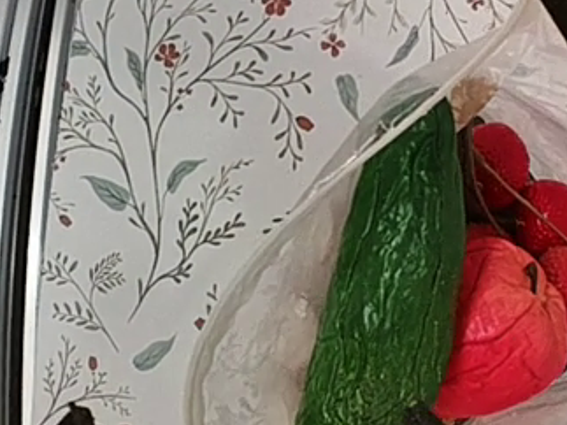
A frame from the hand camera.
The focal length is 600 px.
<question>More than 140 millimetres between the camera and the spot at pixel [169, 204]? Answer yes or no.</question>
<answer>Yes.</answer>
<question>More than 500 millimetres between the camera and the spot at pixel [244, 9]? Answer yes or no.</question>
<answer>No.</answer>
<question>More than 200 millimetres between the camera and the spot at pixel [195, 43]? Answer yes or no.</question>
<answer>Yes.</answer>
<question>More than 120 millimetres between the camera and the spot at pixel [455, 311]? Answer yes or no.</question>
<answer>Yes.</answer>
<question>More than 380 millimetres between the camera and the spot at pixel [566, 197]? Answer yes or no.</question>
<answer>No.</answer>
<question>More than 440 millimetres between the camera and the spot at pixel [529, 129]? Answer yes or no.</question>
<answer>No.</answer>
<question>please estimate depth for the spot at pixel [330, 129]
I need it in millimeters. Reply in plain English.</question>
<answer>Roughly 354 millimetres from the viewpoint.</answer>
